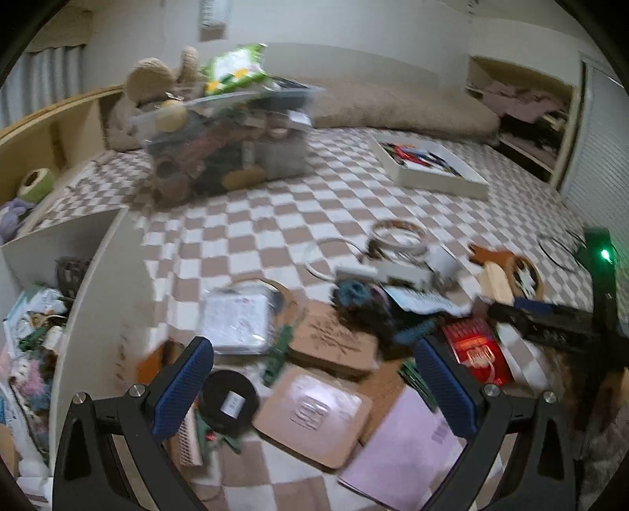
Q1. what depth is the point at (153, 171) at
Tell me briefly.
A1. Roughly 0.355 m from the viewpoint.

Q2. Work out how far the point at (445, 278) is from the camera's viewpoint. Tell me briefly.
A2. Close to 0.254 m.

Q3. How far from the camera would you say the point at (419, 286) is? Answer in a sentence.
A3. The point at (419, 286) sits about 0.229 m away.

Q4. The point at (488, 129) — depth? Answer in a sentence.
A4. I'd estimate 0.862 m.

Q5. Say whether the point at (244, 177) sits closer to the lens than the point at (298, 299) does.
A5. No.

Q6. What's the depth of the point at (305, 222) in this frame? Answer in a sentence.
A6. The point at (305, 222) sits about 0.362 m away.

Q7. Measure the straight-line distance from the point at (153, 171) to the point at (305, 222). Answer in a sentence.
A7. It comes to 0.310 m.

